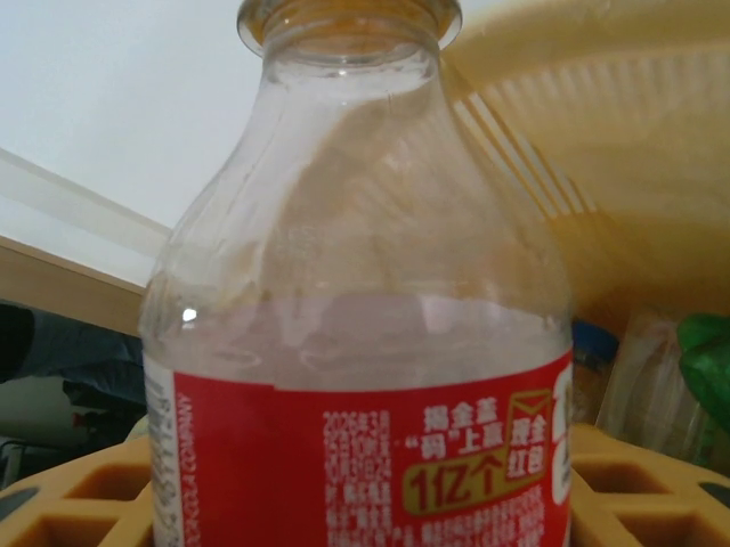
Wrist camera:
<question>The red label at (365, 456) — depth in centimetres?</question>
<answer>5.2</answer>
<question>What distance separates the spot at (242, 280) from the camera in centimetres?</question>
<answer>6.0</answer>
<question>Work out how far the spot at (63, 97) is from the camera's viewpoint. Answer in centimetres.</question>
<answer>28.0</answer>
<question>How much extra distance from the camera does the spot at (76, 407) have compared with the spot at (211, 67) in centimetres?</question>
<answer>191.7</answer>
